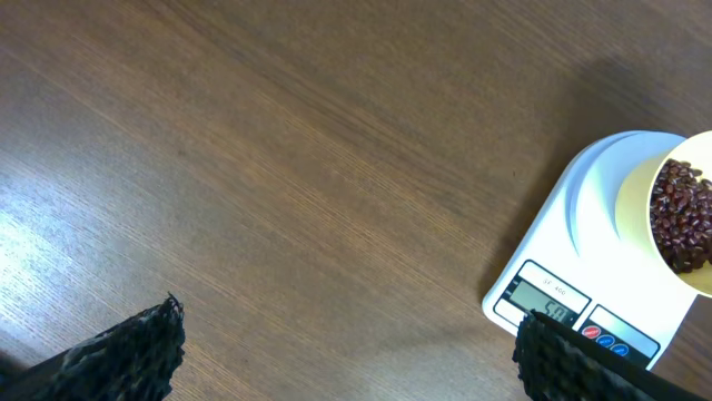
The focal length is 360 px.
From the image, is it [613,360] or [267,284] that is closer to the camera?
[613,360]

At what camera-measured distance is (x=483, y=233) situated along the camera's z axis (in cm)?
32.8

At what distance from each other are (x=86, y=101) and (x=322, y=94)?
20.5 cm

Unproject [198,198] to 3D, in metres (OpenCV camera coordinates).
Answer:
(-0.137, -0.002, 0.313)

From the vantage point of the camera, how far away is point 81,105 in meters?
0.310

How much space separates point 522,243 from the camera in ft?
1.041

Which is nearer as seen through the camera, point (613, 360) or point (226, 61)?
point (613, 360)

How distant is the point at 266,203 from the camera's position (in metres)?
0.317

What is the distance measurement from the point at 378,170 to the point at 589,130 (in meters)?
0.204

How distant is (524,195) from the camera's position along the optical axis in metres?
0.332

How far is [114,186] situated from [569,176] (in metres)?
0.395

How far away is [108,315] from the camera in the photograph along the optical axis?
30.4 centimetres

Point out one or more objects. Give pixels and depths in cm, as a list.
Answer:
- scale (590, 279): 30.7 cm

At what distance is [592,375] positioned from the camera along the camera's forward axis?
0.232 ft

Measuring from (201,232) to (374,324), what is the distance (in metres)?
0.171

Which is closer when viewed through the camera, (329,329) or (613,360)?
(613,360)

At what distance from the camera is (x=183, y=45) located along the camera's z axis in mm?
318

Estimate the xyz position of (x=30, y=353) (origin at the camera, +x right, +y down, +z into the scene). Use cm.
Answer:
(-27.2, 12.7, 29.9)
